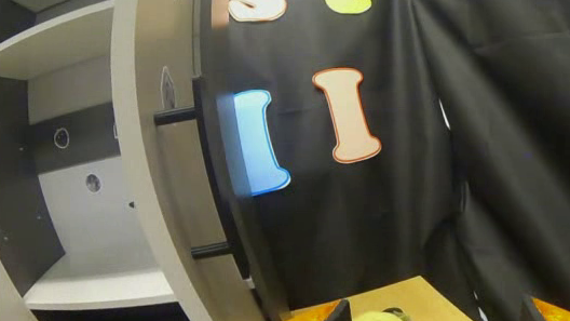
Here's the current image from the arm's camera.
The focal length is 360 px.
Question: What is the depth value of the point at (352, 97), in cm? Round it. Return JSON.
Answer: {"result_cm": 103}

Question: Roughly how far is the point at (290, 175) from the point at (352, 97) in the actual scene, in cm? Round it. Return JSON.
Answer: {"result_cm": 33}

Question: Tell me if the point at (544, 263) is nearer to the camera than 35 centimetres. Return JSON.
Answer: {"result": false}

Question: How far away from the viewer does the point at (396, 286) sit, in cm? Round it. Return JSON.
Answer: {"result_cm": 96}

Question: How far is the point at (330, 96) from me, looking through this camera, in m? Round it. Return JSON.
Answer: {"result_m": 1.01}

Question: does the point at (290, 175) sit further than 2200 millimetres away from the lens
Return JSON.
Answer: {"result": false}

